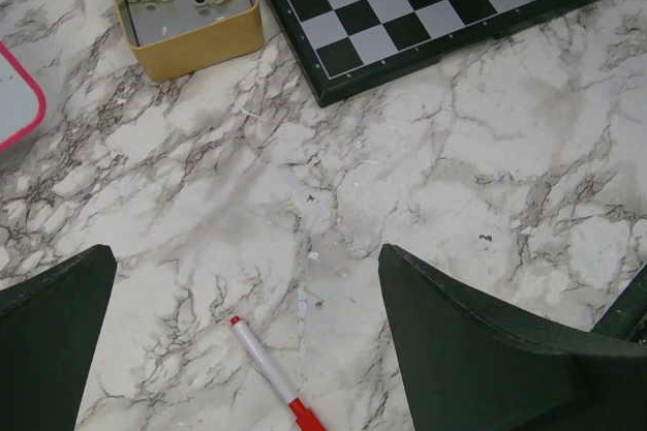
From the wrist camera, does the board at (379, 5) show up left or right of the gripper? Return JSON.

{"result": "right"}

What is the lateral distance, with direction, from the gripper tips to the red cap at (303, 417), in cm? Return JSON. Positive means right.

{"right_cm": 3.2}

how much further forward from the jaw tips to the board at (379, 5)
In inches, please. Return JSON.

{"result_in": 11.9}

